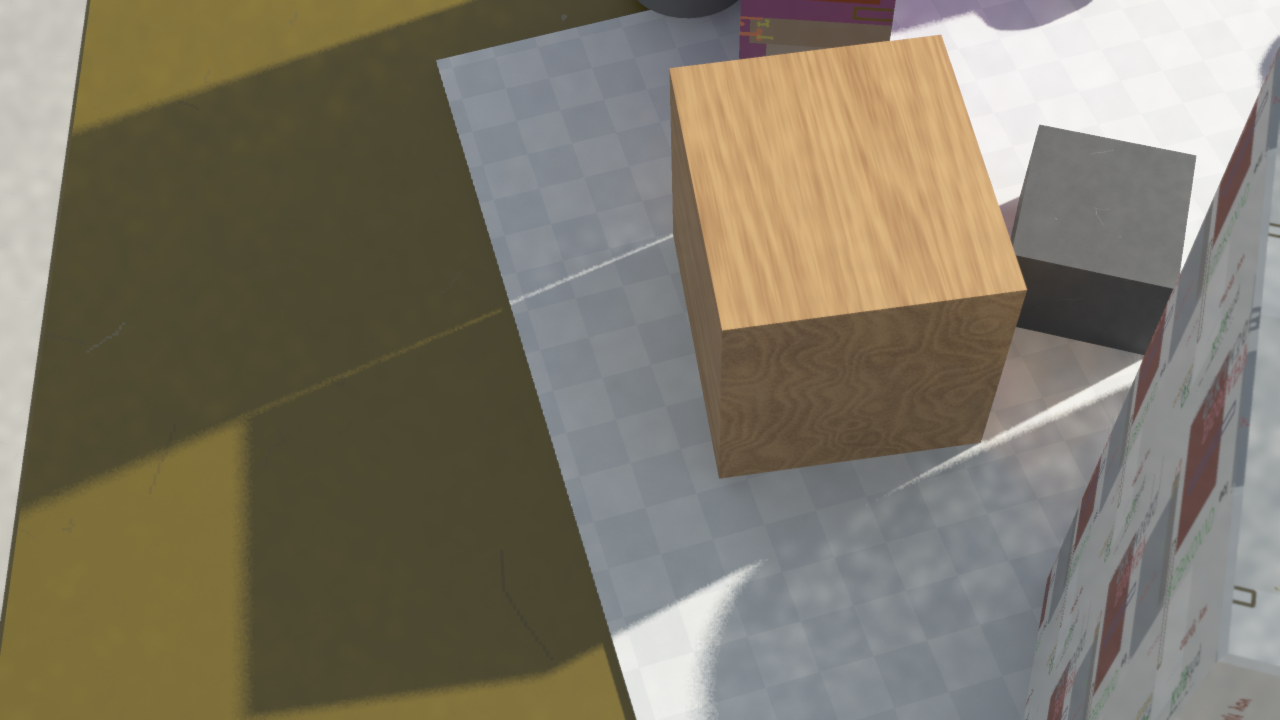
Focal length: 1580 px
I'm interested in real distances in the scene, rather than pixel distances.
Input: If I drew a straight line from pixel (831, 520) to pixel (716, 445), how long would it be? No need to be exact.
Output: Estimated: 3cm.
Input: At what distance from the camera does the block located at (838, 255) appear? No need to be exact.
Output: The camera is 33cm from the block located at (838, 255).
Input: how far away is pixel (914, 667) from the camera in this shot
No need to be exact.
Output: 35cm from the camera.
